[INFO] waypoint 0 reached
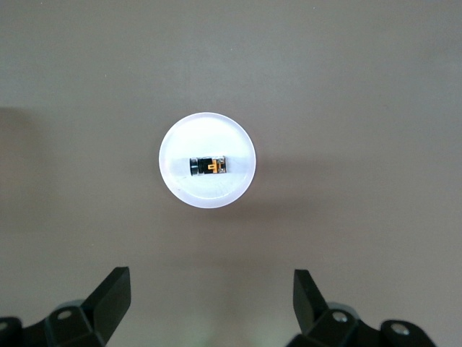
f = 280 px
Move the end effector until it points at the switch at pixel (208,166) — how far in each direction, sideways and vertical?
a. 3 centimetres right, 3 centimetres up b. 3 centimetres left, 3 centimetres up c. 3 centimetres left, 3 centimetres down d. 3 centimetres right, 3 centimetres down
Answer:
b
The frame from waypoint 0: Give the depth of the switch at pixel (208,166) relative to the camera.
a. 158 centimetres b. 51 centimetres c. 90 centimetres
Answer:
b
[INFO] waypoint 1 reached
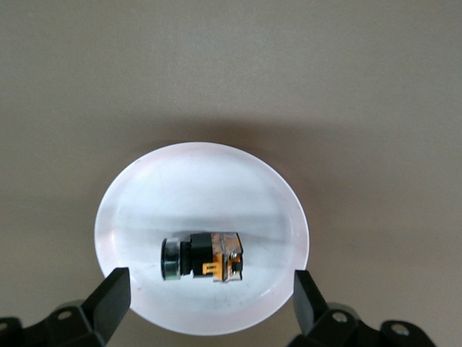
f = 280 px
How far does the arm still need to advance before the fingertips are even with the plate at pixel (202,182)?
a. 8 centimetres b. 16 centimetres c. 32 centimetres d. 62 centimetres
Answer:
a
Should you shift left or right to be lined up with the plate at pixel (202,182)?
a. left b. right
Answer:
a
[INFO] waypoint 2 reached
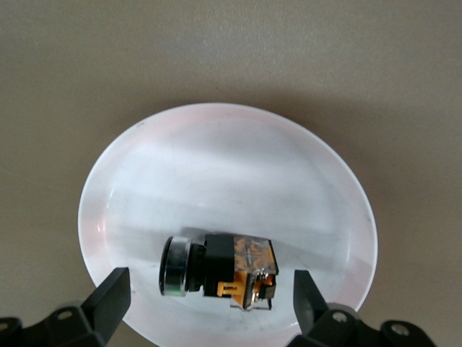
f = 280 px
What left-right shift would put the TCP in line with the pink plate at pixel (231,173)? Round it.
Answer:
1 centimetre right
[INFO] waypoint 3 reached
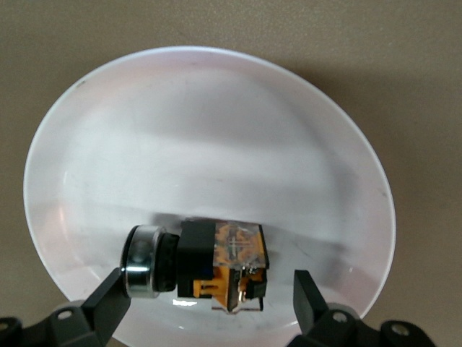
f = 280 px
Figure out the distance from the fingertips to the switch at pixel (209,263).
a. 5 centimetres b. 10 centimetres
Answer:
a
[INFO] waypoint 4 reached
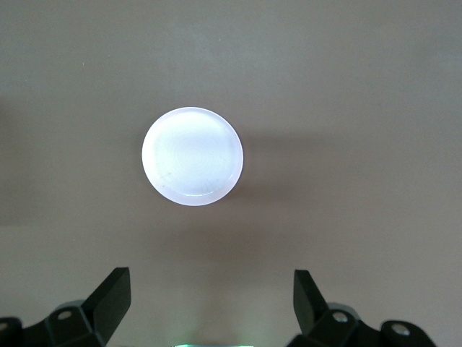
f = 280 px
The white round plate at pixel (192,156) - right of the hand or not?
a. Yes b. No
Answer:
b
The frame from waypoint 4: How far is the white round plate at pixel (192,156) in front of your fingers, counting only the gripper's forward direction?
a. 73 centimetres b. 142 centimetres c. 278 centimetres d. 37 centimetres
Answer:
d
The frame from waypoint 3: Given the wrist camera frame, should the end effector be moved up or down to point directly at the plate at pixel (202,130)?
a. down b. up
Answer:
b
